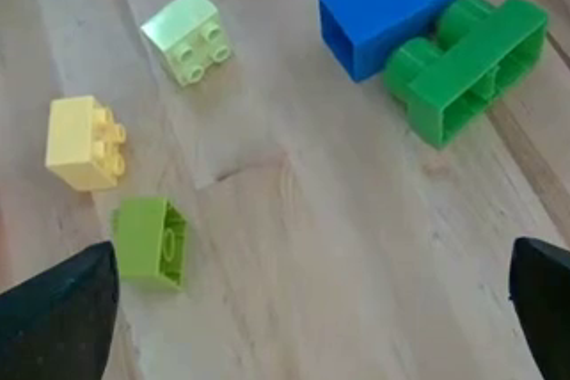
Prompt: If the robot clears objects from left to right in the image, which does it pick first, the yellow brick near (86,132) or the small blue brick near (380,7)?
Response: the yellow brick

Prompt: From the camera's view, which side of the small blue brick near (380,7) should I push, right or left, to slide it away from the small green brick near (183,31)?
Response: left

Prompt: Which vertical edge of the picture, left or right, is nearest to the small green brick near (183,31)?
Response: left

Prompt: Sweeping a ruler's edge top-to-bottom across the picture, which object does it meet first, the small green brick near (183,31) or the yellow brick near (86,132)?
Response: the small green brick

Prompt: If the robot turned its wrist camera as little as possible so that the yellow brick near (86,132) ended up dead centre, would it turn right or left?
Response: left

